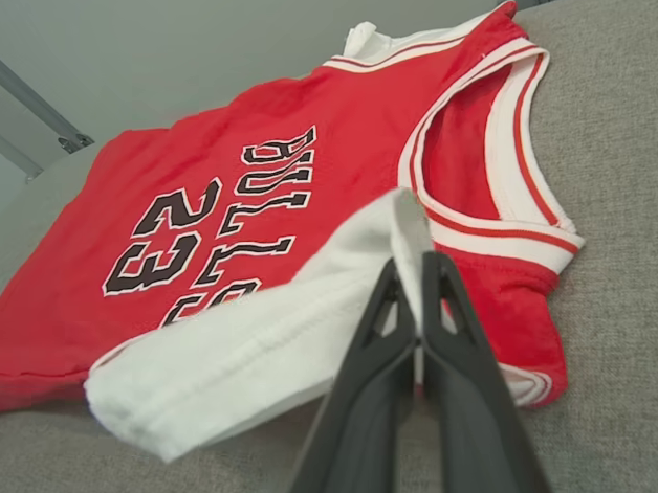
> How far is the point at (22, 76) from me, looking through this camera in meters? Tell me briefly.
1.098 metres from the camera.
> How far is the point at (598, 236) from me, looking through this camera in meters? Tell me briefly.
0.184 metres from the camera.
> How far is the point at (106, 124) from me, looking through this camera in meters? Tell me briefly.
1.127 metres from the camera.
> How far is the point at (592, 226) from me, looking through this camera in meters? Tell me briefly.
0.188 metres from the camera.
> How far is the point at (461, 103) from me, looking through this camera in meters? Tell me briefly.
0.275 metres from the camera.
> How far is the point at (506, 299) from me, looking through this camera in meters? Tell me briefly.
0.176 metres from the camera.
> Are the camera and the point at (480, 43) less than 0.13 metres apart? Answer yes or no.
no
> I want to know how far the point at (506, 299) is from the point at (480, 43). Measure in meters. Tell me briefly.
About 0.178 metres apart.
